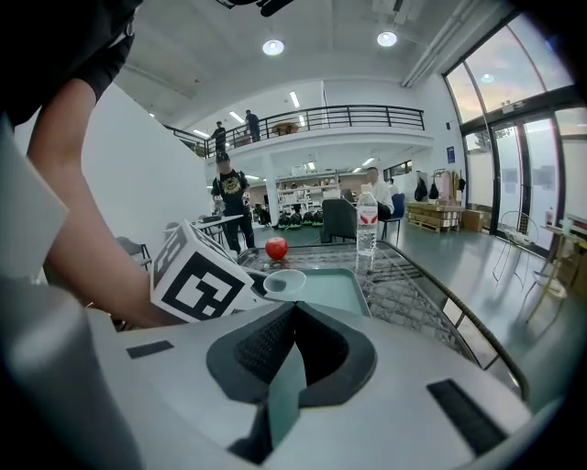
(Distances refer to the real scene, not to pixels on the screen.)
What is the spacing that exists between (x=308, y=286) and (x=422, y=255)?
2.130 m

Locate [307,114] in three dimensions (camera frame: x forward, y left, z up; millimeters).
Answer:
(3368, -396, 3557)

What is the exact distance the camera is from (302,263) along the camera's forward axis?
0.450 metres

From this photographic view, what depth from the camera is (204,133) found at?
4233mm

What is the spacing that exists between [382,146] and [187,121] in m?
6.933

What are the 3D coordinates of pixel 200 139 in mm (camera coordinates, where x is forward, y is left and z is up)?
(3743, 3302, 3317)

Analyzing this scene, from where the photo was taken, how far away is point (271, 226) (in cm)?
409.9

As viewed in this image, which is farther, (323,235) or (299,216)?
(299,216)

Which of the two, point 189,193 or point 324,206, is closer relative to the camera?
point 324,206

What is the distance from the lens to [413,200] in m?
3.639

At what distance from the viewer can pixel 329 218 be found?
147.3 cm

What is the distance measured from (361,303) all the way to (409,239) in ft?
9.008

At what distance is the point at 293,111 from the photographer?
11.095ft

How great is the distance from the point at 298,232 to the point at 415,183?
4.106 meters

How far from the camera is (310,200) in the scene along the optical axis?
3847mm

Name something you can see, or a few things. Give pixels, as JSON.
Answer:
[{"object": "cup", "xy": [284, 283]}]

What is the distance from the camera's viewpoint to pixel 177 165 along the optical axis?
184.0cm

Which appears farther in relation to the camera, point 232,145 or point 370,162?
point 370,162
